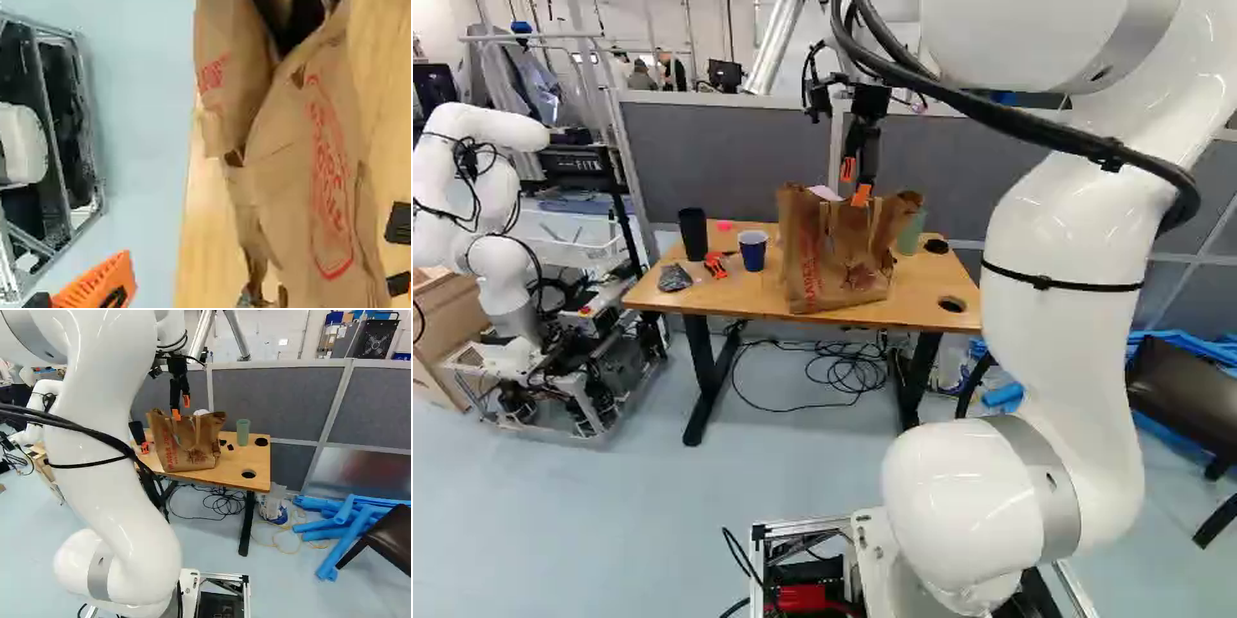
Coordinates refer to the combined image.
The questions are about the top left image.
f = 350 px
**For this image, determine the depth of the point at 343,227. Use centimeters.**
33.6 cm

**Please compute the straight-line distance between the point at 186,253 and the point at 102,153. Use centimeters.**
76.4 cm

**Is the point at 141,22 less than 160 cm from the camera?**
Yep

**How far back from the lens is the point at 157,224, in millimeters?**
1248 mm

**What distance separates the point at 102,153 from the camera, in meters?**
1.201 m

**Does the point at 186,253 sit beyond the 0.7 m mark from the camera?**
Nope

